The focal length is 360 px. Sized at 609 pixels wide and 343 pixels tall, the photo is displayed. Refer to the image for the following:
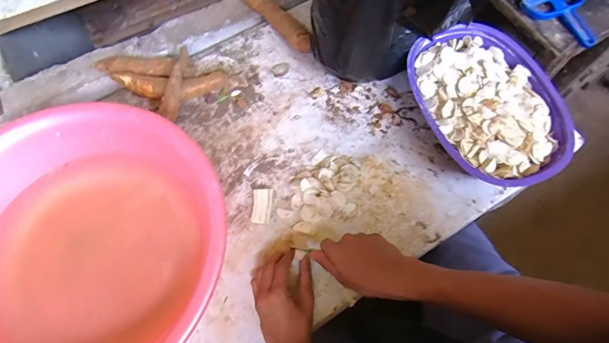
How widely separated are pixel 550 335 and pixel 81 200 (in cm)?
66.8

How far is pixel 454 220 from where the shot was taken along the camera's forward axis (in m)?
0.560

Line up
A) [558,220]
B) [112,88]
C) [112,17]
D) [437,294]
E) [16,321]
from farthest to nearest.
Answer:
[112,17] > [558,220] > [112,88] > [16,321] > [437,294]

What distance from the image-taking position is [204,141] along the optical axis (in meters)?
0.645

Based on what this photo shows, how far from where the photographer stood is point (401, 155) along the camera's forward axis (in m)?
0.610

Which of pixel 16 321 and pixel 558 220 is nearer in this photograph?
pixel 16 321

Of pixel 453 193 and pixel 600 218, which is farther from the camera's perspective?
pixel 600 218

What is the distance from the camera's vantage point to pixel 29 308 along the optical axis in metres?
0.522

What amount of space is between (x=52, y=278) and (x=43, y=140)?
0.680ft

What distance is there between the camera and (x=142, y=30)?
5.066 ft

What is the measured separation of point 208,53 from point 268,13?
14.1 centimetres

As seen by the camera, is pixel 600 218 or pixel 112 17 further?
pixel 112 17

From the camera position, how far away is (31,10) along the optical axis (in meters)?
0.735

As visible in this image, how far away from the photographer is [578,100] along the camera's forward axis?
1.290 meters

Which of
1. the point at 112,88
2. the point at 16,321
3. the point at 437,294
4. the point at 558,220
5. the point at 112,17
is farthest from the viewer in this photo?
the point at 112,17

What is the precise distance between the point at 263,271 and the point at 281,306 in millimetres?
59

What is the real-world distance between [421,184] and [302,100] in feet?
0.871

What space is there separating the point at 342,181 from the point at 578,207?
1200 mm

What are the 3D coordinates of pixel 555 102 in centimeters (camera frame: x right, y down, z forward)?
(41.0, -11.1, 56.1)

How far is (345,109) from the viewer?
25.85 inches

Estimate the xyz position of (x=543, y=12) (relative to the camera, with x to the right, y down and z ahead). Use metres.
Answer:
(0.471, -0.313, 0.688)

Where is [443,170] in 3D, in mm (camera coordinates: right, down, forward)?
(239, -2, 596)

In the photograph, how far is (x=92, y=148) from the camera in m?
0.586
